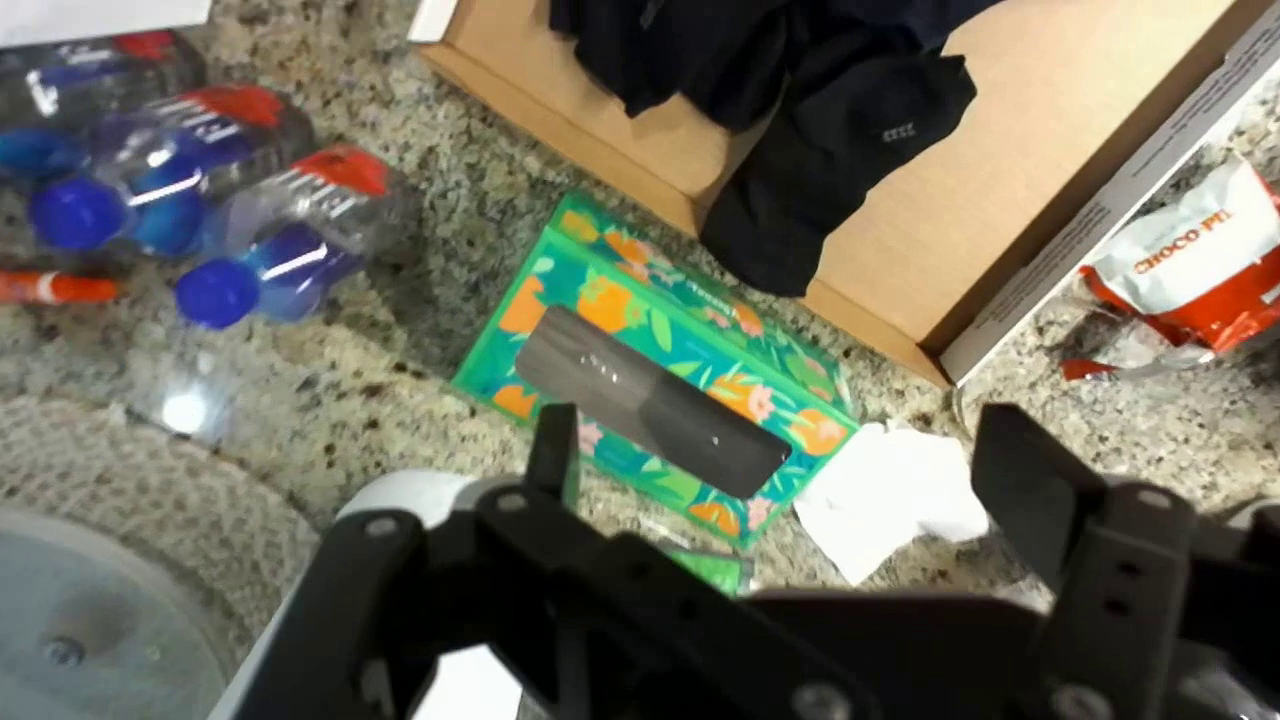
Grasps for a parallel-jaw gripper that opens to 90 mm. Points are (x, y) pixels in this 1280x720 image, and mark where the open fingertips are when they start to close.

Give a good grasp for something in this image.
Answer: [[33, 170], [173, 268]]

